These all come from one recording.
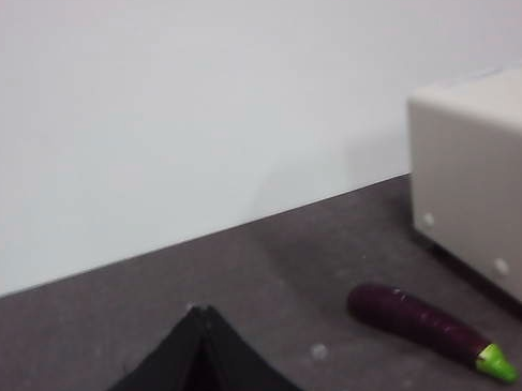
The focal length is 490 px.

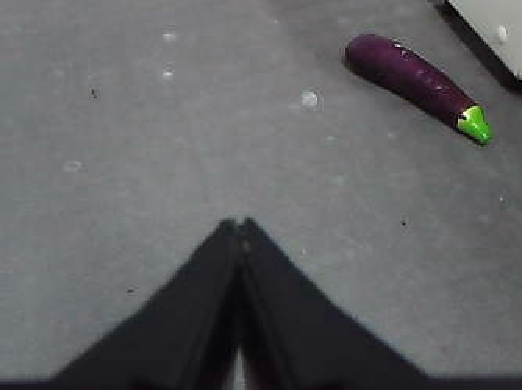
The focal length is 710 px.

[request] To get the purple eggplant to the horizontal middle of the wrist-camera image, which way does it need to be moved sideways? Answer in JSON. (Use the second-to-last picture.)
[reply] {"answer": "left"}
